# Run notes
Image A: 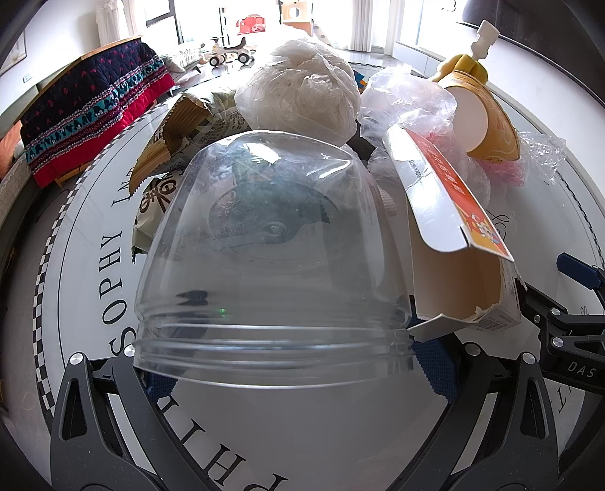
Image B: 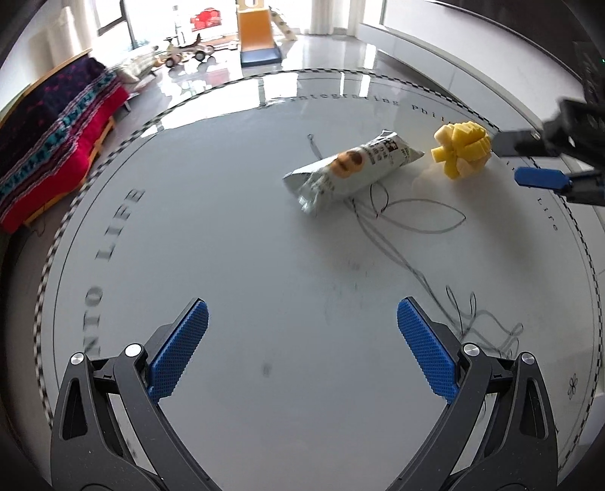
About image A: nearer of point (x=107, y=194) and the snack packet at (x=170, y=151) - The snack packet at (x=170, y=151)
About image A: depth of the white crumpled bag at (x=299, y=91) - 84 mm
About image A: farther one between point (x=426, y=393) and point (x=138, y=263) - Point (x=138, y=263)
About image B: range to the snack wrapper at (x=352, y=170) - 170 mm
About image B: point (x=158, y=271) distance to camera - 147 mm
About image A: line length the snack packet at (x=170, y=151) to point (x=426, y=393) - 169 mm
